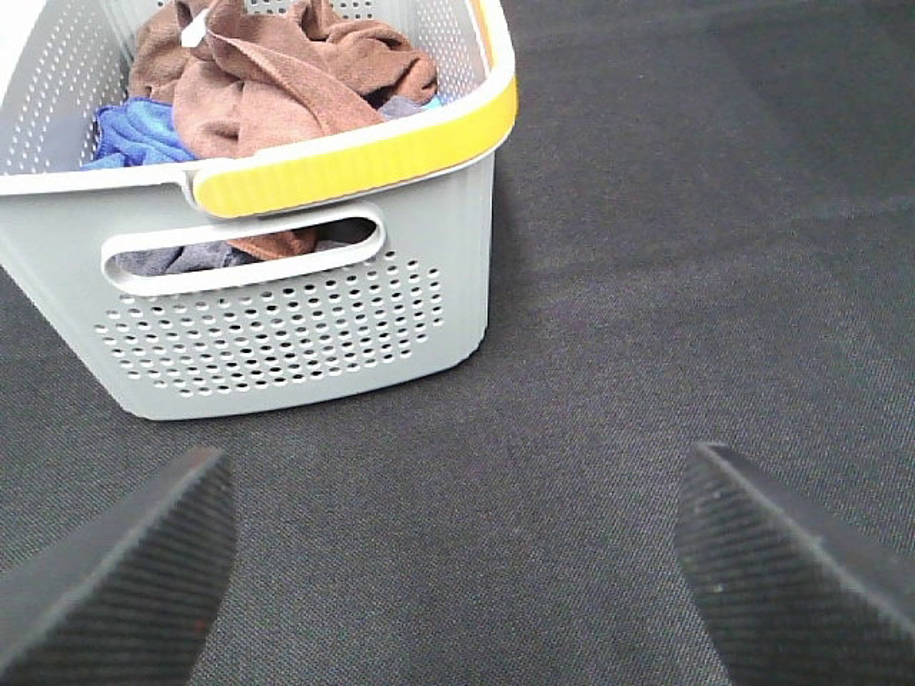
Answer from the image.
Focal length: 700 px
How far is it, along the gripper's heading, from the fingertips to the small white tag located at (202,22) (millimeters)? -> 365
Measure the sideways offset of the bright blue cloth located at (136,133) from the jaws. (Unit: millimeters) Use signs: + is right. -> -206
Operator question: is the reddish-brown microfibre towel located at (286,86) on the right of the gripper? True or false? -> false
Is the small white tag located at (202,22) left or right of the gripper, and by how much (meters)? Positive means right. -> -0.147
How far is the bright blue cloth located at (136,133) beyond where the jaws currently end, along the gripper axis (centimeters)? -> 38.5
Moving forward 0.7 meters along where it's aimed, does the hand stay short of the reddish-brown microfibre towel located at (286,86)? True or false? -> false
